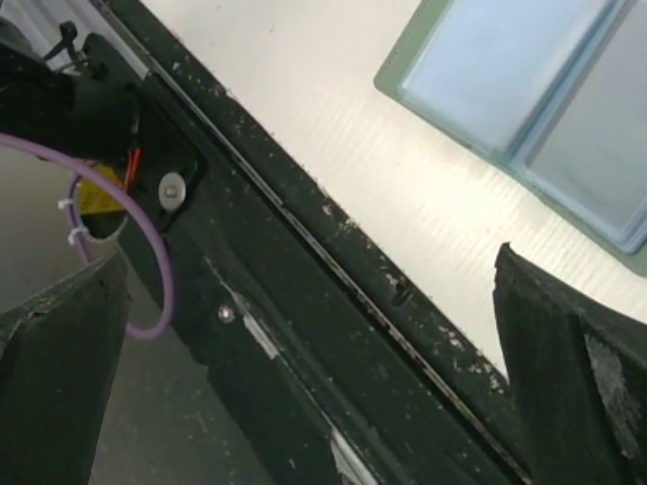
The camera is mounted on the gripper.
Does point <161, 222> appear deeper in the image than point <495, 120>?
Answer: yes
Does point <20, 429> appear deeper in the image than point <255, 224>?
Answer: no
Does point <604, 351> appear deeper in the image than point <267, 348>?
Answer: no
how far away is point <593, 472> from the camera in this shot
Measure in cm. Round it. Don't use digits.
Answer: ten centimetres
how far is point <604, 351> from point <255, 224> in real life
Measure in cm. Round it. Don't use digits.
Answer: thirty-five centimetres
